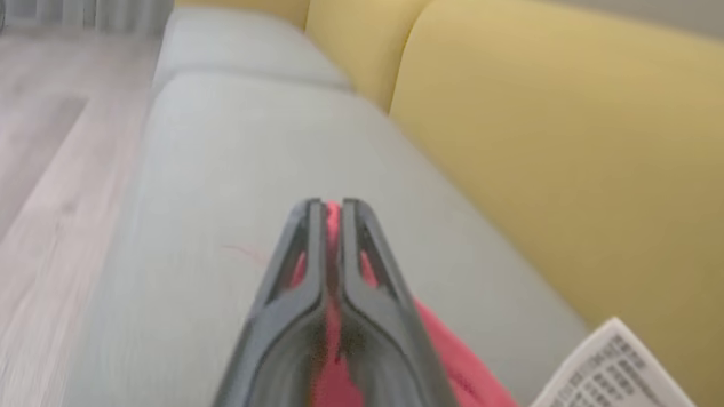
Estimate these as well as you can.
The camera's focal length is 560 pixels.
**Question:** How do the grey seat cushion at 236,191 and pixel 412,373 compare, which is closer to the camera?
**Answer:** That would be pixel 412,373.

